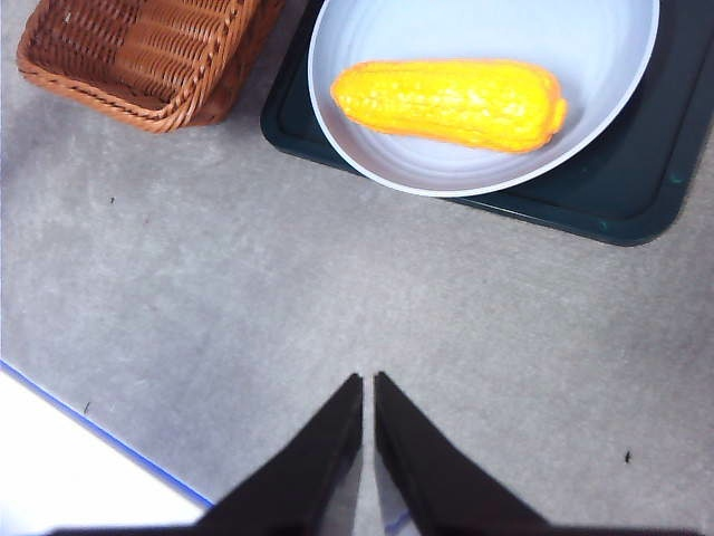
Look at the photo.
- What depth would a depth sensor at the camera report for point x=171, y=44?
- 16.0 in from the camera.
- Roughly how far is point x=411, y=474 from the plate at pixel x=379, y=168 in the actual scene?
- It comes to 9.7 in.
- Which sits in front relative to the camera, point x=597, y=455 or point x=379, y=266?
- Point x=597, y=455.
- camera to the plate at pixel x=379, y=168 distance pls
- Close to 12.0 in.
